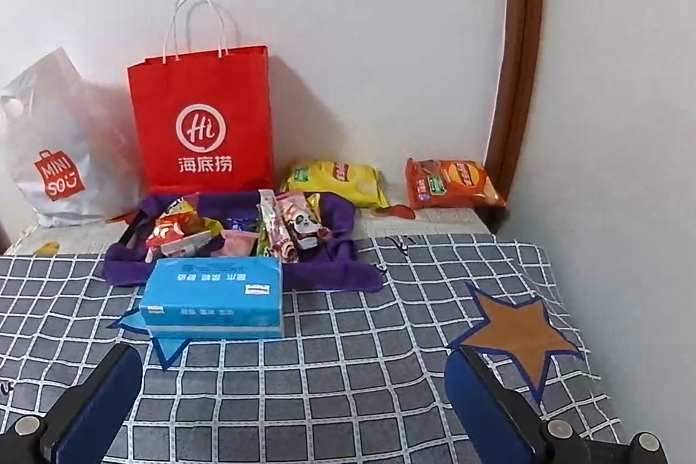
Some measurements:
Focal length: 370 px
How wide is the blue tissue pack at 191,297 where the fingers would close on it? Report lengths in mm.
94
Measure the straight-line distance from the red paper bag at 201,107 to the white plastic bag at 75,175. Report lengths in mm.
256
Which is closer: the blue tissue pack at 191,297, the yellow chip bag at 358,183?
blue tissue pack
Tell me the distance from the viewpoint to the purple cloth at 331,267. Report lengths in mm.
457
